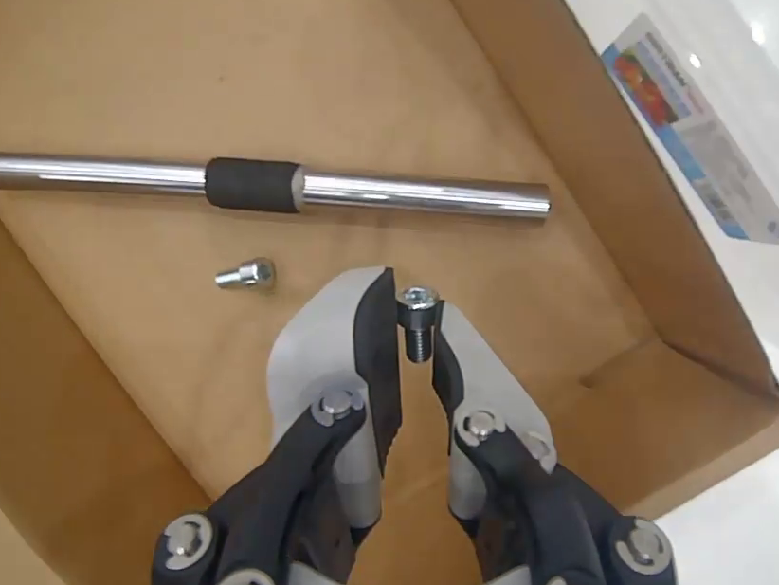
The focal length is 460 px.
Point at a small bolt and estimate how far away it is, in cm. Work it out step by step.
Position in the image: (418, 321)
Edge pixels: (419, 286), (419, 363)
Size in the image = 363 - 286 = 77 px
Actual size ≈ 2.2 cm
Depth = focal length × actual size / size in the image = 460 × 2.2 / 77 = 13.1 cm
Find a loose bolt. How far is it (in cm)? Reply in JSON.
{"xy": [244, 275], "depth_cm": 17.0}
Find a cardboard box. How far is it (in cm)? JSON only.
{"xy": [100, 44], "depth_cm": 16.6}
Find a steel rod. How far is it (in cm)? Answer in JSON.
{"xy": [252, 184], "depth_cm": 16.0}
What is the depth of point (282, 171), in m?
0.158
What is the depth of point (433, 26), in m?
0.155
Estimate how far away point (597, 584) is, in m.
0.062
